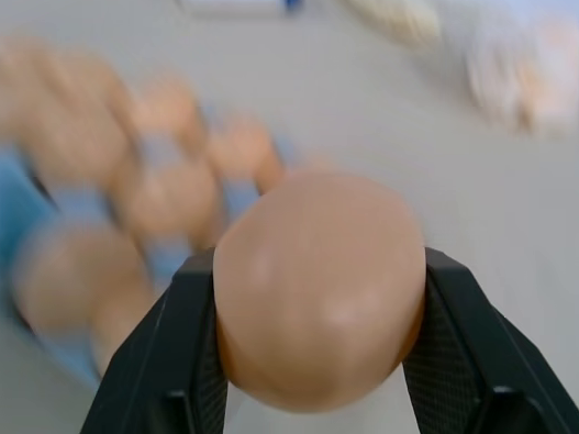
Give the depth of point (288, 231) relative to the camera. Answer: The camera is 75 millimetres from point (288, 231).
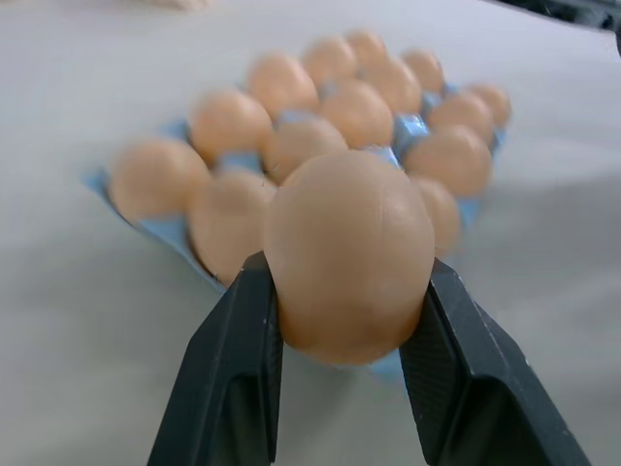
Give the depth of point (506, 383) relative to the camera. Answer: The camera is 56 millimetres from point (506, 383).
